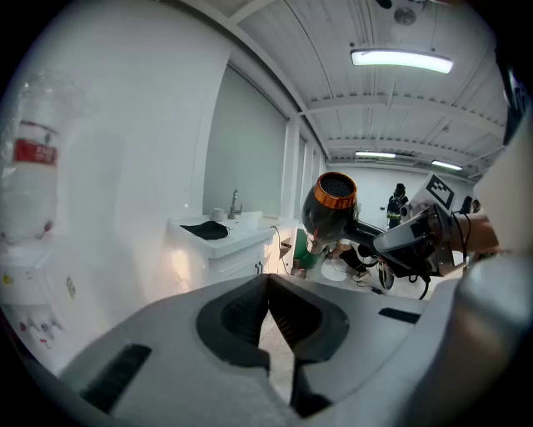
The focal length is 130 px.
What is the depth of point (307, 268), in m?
1.574
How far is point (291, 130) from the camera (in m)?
2.074
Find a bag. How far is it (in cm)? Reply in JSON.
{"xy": [206, 230], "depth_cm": 60.7}
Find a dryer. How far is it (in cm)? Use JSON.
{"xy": [332, 203], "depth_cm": 16.0}
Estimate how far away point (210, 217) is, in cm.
90.7
